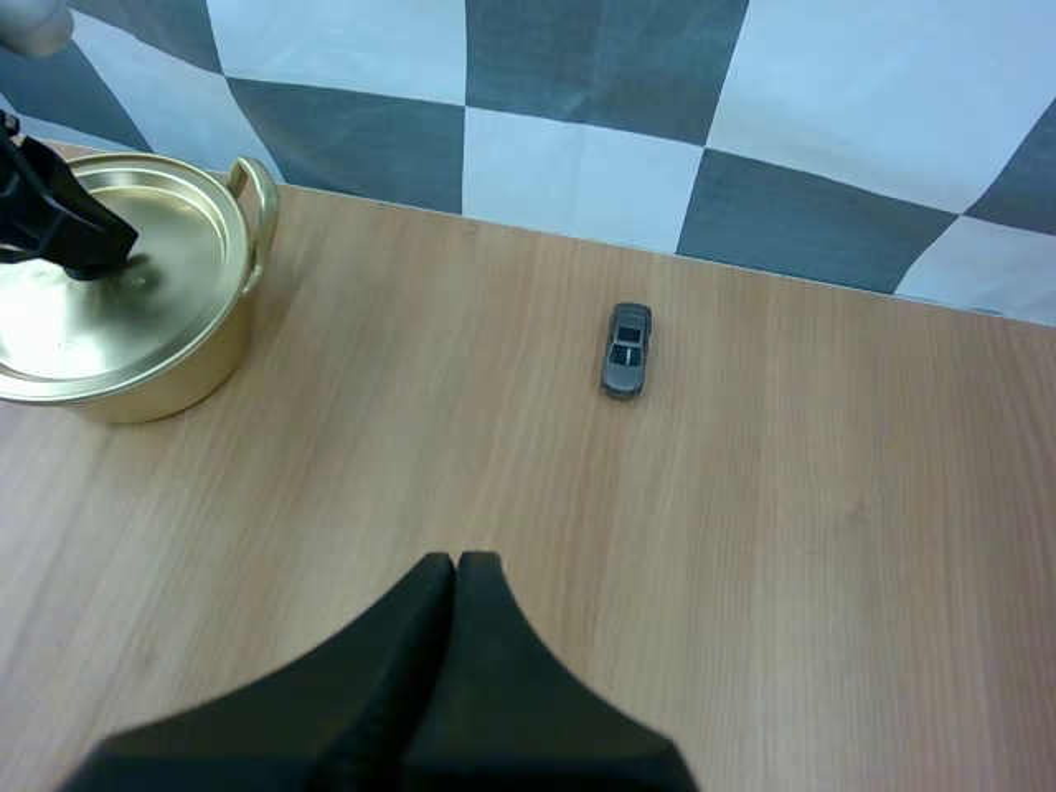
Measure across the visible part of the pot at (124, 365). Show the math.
Actual size ≈ 16.5 cm
Opposite edges: (130, 422), (143, 153)
Size in pixels = sqrt((143 - 130)^2 + (422 - 153)^2) = 269 px
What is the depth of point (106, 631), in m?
0.334
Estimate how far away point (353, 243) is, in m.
0.455
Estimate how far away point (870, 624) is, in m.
0.351
